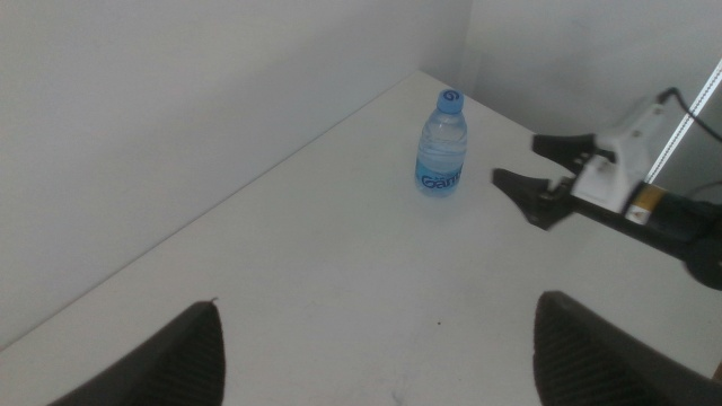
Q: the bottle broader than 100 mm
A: nope
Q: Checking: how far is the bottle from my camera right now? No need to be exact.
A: 640 mm
